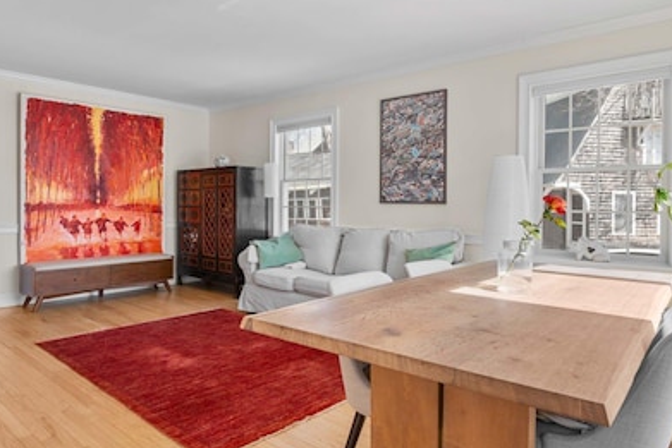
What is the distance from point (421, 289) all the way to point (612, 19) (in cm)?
268

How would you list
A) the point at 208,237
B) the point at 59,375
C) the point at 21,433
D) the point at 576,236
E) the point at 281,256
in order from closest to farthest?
the point at 21,433, the point at 59,375, the point at 576,236, the point at 281,256, the point at 208,237

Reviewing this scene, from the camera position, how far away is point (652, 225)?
11.5 ft

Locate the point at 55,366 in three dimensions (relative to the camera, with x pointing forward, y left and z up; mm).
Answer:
(3391, 1843, -940)

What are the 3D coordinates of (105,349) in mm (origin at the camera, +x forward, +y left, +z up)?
(3758, 1683, -919)

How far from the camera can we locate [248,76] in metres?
5.17

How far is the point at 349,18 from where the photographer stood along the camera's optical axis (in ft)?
11.5

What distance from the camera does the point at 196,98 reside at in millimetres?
6309

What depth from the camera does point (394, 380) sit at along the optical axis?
152 centimetres

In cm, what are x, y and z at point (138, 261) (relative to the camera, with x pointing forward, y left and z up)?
(575, 222, -42)

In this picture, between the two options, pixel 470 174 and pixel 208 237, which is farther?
pixel 208 237

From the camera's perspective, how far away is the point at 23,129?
523 cm

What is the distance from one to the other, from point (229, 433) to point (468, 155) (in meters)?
2.96

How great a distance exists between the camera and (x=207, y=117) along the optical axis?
6.94 meters

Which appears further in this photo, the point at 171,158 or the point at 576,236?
the point at 171,158

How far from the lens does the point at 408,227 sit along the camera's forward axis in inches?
190

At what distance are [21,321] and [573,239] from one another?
4772 mm

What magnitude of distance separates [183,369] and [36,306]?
2.70m

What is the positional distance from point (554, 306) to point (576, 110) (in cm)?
257

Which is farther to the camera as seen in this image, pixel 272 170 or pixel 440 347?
pixel 272 170

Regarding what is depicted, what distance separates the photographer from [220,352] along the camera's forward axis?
144 inches

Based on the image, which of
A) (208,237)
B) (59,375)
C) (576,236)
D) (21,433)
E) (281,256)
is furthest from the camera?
(208,237)

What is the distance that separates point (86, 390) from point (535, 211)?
333cm
